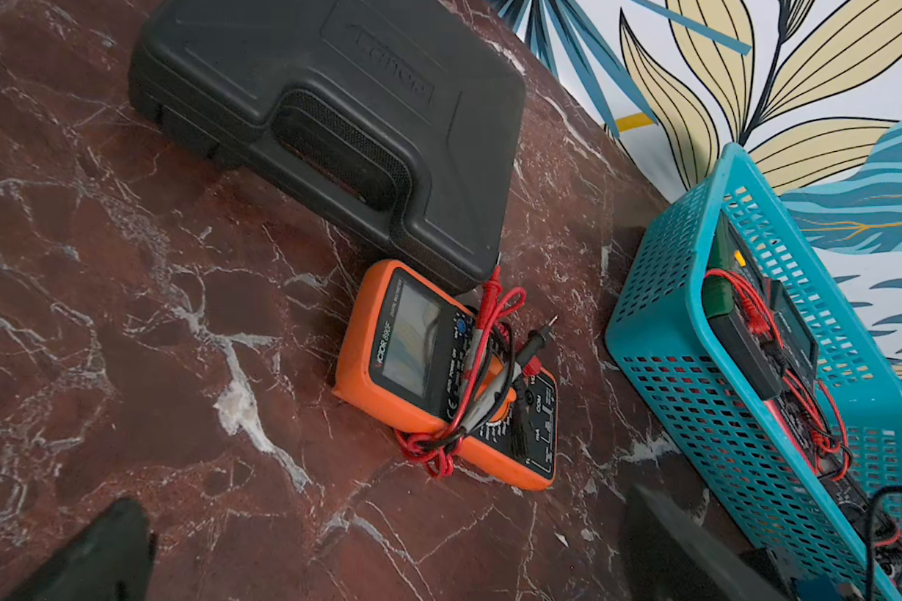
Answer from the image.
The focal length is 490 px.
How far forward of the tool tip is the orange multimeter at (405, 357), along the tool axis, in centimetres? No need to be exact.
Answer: 15 cm.
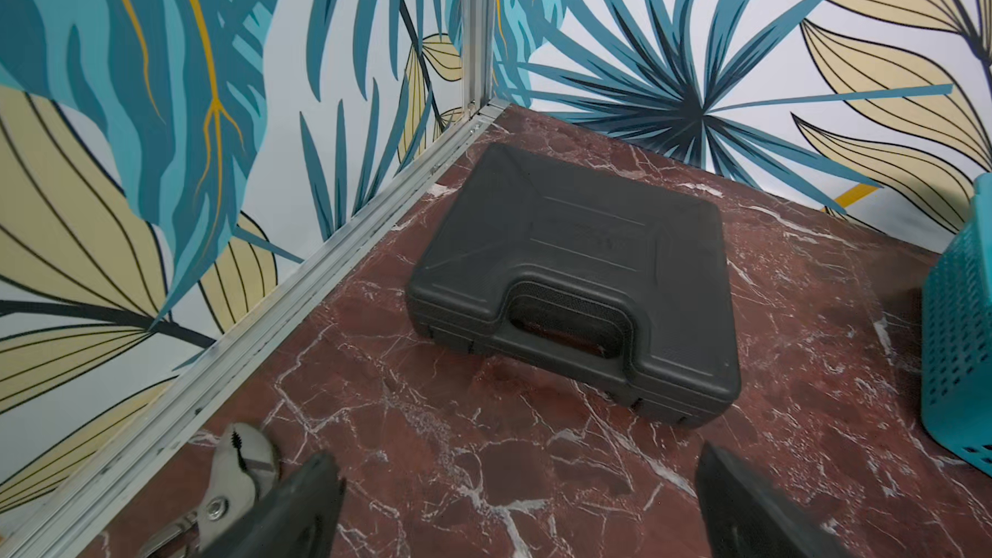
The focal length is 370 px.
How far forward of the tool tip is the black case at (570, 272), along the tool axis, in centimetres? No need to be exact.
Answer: 17 cm.
